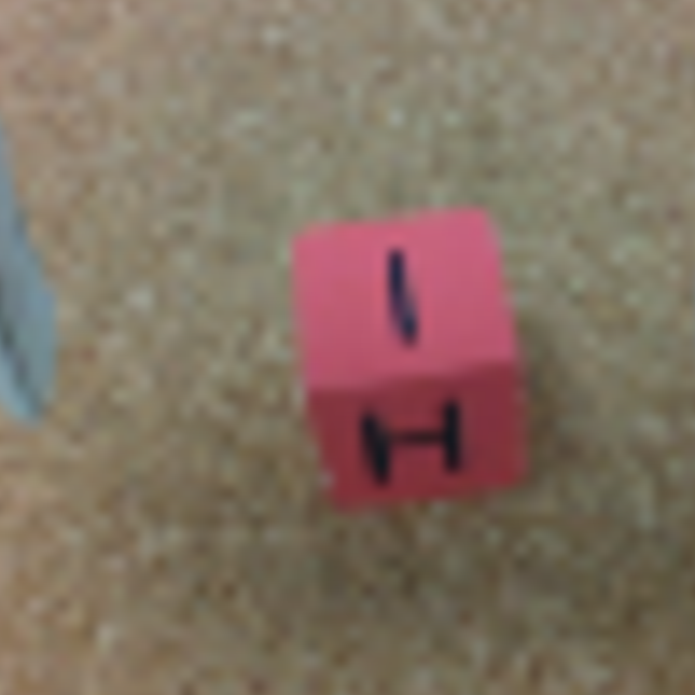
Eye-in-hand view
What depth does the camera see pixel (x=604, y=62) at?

Depth: 31.9 cm.

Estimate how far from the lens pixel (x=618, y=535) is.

The camera is 24.6 cm from pixel (x=618, y=535).

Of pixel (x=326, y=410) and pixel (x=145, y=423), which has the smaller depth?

It's pixel (x=326, y=410).

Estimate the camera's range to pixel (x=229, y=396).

The camera is 27.1 cm from pixel (x=229, y=396).

